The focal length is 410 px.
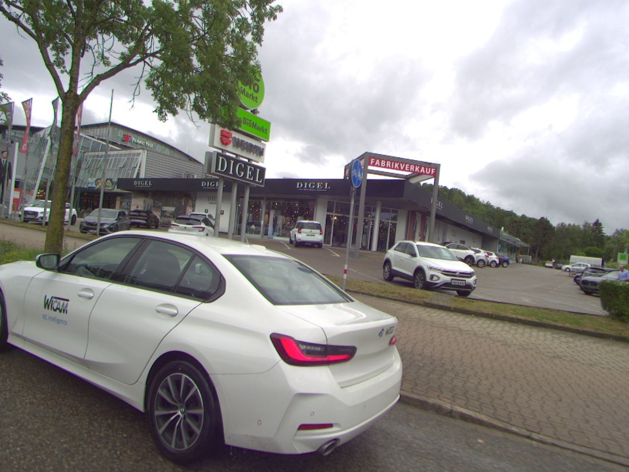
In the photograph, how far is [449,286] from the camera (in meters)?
12.4

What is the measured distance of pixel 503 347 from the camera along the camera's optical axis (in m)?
7.38

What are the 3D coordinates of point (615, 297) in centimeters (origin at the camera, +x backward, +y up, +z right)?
(-1043, -153, 780)

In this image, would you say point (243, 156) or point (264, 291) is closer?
point (264, 291)

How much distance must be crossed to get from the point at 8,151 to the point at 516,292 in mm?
29080

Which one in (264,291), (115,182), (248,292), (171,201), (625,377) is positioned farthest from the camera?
(115,182)

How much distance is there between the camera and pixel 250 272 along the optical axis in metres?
2.77

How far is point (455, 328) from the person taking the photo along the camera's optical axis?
8413 mm

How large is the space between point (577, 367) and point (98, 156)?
54.5m

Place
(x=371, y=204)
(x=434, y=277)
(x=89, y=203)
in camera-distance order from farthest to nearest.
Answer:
(x=89, y=203) > (x=371, y=204) > (x=434, y=277)

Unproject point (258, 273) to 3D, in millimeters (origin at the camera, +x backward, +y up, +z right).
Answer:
(-2791, -246, -380)

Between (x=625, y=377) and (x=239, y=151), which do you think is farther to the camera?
(x=239, y=151)

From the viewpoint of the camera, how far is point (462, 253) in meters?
30.5

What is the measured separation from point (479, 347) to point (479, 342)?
14.5 inches

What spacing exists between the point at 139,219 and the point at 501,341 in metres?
32.0

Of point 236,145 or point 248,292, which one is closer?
point 248,292

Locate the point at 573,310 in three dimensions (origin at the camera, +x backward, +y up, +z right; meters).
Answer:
(-13.03, -2.30, 8.38)

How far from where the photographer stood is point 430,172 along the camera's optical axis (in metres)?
24.5

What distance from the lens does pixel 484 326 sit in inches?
358

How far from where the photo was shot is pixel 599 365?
700 cm

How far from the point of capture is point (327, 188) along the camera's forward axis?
1098 inches

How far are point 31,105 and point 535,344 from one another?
1081 inches

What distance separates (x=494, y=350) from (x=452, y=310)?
3383mm
